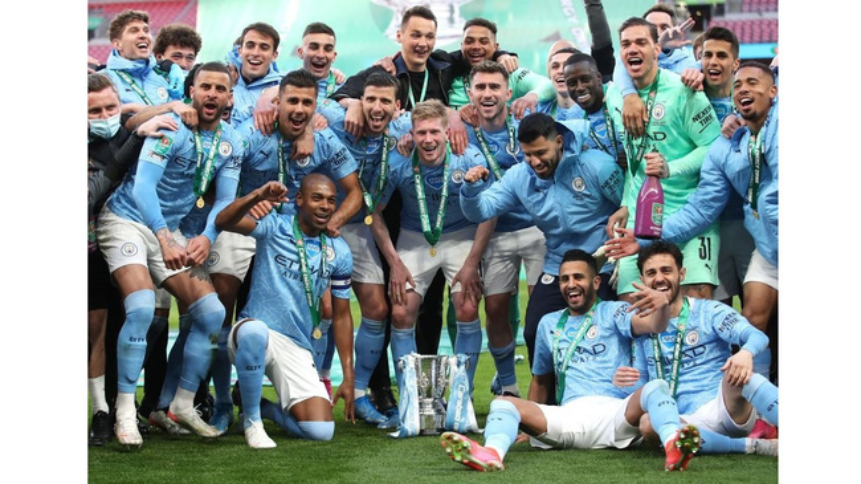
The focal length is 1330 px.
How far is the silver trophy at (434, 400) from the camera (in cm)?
567.6
